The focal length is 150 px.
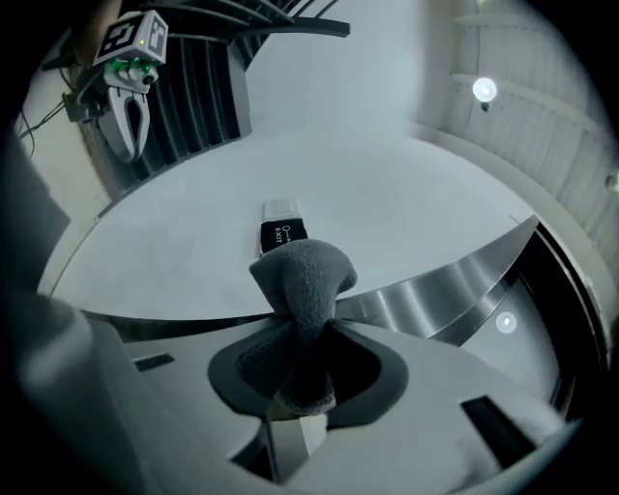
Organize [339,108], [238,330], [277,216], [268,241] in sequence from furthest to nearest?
[339,108], [277,216], [268,241], [238,330]

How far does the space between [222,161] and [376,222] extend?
90.4cm

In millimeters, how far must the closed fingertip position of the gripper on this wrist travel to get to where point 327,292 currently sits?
27

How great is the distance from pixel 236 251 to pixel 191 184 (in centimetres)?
56.5

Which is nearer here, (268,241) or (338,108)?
(268,241)

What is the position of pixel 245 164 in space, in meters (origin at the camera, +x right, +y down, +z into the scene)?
(-0.315, -0.380, 0.627)

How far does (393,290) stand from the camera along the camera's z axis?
5.94 inches

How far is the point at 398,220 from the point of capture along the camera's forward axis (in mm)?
305

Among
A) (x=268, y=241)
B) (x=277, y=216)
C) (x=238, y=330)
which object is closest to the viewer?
(x=238, y=330)

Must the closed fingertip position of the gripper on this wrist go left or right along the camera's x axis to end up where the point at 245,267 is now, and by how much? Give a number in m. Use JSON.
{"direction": "left", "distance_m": 0.101}

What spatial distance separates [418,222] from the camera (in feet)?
0.99

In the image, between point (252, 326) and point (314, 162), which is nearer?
point (252, 326)

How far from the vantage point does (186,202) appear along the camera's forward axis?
1.328 feet

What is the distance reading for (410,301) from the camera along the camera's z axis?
5.51 inches

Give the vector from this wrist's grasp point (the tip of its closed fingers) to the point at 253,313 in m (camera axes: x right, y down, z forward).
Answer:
(-0.068, 0.042, 0.070)

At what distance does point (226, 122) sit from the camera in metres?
1.20

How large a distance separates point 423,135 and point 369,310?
4208mm

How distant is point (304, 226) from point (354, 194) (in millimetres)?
199

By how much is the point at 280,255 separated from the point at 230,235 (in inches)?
8.86

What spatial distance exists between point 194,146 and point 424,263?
181.9 cm

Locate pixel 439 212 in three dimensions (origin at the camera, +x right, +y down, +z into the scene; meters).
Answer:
(0.376, -0.088, 0.335)

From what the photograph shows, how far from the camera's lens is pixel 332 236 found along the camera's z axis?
0.900 ft

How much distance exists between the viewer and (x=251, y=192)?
0.41m

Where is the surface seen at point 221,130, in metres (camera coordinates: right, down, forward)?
(-0.923, -1.172, 1.148)

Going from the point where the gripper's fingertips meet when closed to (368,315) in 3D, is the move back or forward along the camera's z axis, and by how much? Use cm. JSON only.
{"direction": "forward", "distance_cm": 2.7}

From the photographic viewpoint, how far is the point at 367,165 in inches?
22.14

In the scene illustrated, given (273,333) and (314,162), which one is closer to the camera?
(273,333)
